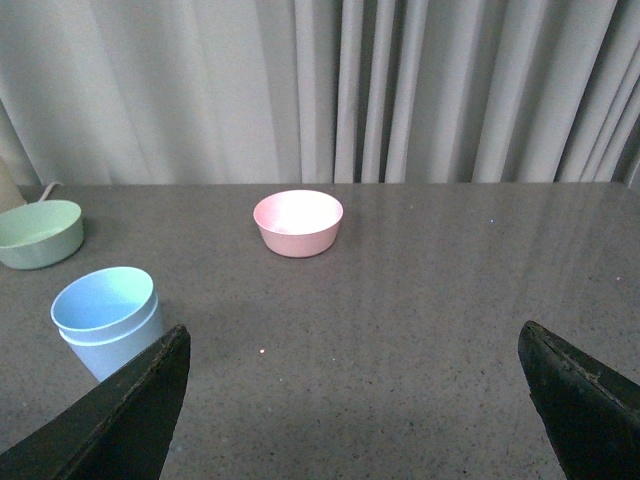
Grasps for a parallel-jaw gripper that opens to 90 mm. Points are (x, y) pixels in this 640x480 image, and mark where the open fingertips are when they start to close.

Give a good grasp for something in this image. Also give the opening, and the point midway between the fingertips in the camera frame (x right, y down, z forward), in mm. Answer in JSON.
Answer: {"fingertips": [[56, 346], [167, 300]], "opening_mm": 90, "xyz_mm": [-173, 65, 335]}

